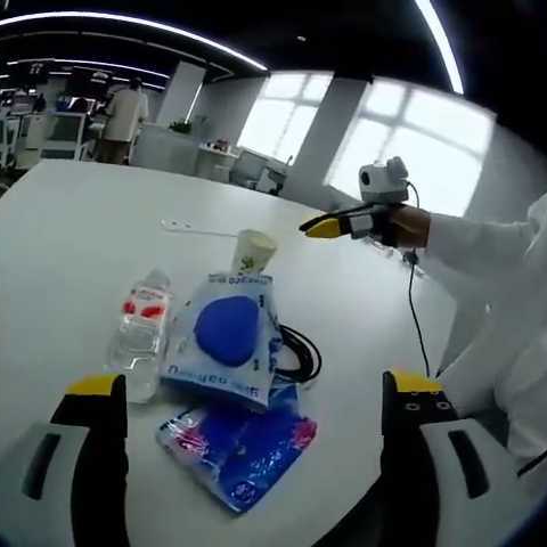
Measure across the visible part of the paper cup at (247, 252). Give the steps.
Physical size ≈ 6.5 cm
Endpoints: (234, 250), (271, 257)
Apparent size = √((271 - 234)² + (257 - 250)²) = 38 px
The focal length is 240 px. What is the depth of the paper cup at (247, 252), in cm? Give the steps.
Depth = focal length × physical size / apparent size = 240 × 6.5 / 38 = 41.1 cm
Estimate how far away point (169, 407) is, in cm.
19.3
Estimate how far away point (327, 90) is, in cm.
263.1
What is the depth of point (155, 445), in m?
0.154
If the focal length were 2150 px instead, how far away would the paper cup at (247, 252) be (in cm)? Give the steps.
Depth = focal length × physical size / apparent size = 2150 × 6.5 / 38 = 367.8 cm
